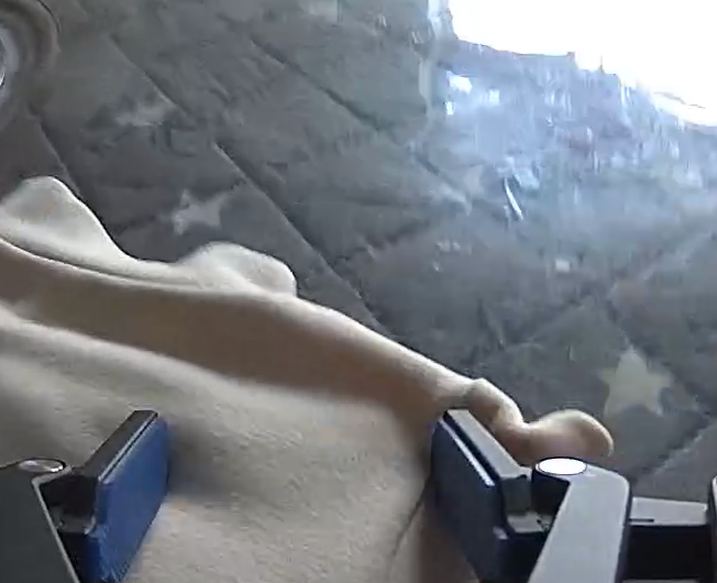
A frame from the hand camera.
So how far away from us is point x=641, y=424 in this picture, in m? 0.193 meters
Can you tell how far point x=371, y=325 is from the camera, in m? 0.219 meters
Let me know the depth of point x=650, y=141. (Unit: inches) 11.3 inches
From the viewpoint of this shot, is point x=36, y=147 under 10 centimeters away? No
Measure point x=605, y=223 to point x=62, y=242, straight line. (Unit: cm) 16.4 centimeters
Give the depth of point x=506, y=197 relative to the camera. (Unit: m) 0.260 meters
